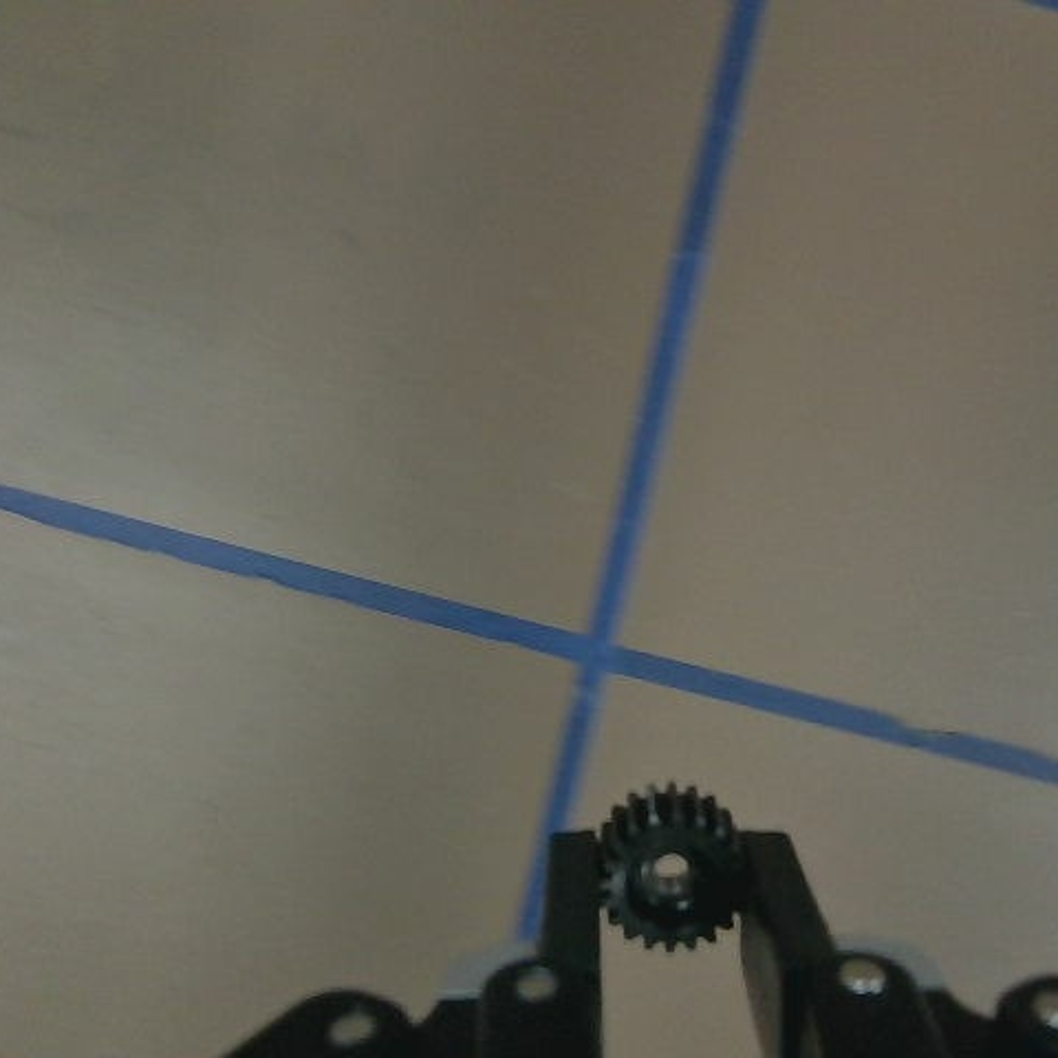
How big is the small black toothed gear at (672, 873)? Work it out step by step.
Real size ≈ 2.1 cm
Endpoints: (669, 785), (676, 944)
Size in the image = √((676 − 669)² + (944 − 785)²) = 159 px
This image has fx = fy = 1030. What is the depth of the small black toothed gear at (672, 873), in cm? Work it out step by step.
Depth = focal length × real size / size in the image = 1030 × 2.1 / 159 = 13.6 cm
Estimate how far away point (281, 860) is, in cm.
37.3
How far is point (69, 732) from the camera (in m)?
0.37
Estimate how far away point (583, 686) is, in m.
0.36
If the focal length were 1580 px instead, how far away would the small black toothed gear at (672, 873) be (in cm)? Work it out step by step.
Depth = focal length × real size / size in the image = 1580 × 2.1 / 159 = 20.9 cm
